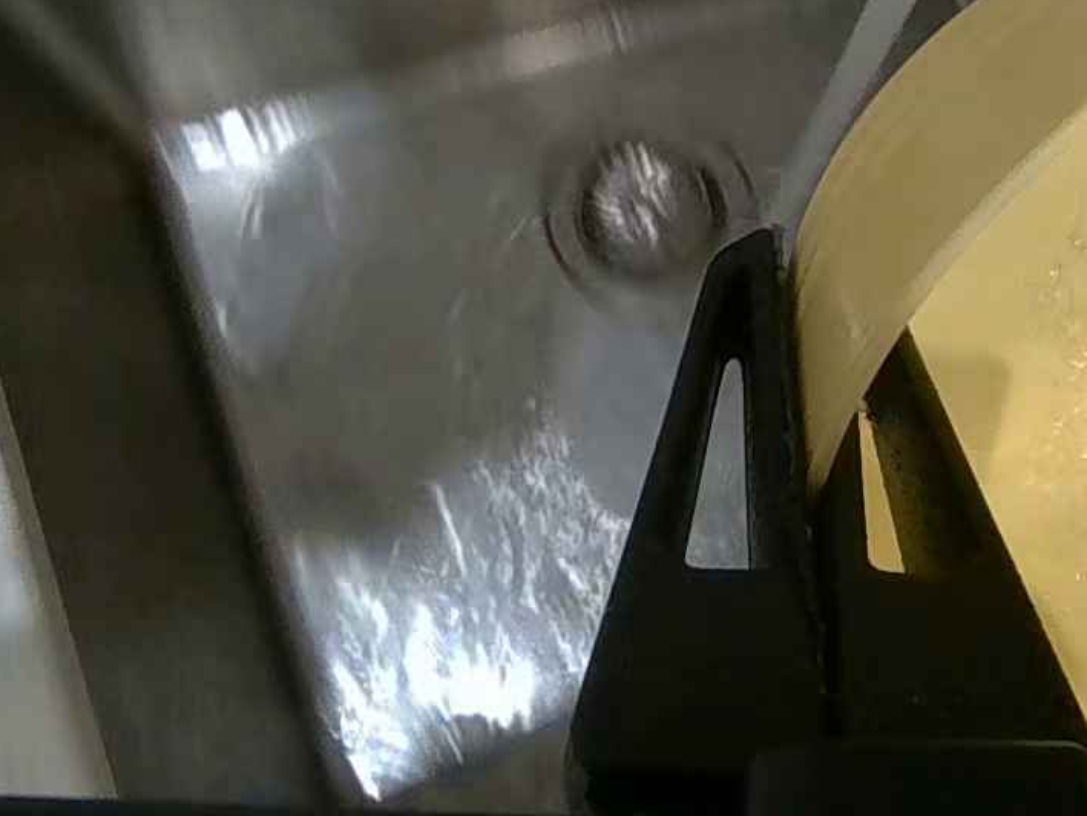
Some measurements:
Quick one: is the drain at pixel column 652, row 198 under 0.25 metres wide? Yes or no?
Yes
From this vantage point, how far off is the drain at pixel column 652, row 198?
0.553 metres
